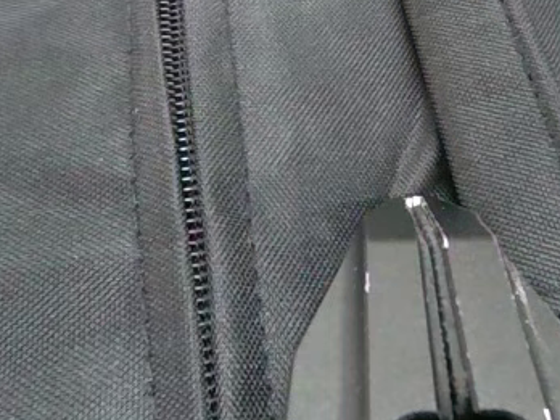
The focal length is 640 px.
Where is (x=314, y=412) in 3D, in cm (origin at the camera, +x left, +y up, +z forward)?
(-0.3, -2.0, 6.3)

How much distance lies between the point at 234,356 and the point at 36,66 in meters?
0.084

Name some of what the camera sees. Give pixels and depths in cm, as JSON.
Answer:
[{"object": "handle strap", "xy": [494, 47], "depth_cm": 10.0}]

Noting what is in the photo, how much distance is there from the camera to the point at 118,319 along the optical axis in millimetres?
103

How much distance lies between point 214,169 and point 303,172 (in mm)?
15

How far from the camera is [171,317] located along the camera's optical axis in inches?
3.89

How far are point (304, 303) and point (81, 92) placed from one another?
0.219 ft

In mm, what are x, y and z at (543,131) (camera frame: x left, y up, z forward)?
(-39, 12, 90)

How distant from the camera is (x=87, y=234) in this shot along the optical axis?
0.368ft

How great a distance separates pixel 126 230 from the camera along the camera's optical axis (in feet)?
0.359

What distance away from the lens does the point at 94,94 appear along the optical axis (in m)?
0.127

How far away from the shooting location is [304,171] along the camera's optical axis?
106 millimetres

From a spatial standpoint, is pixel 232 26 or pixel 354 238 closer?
pixel 354 238

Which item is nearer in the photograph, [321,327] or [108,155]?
[321,327]

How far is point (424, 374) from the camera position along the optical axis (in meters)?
0.064

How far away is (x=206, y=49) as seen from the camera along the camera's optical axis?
0.391 feet

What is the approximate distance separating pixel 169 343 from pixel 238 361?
0.039 ft
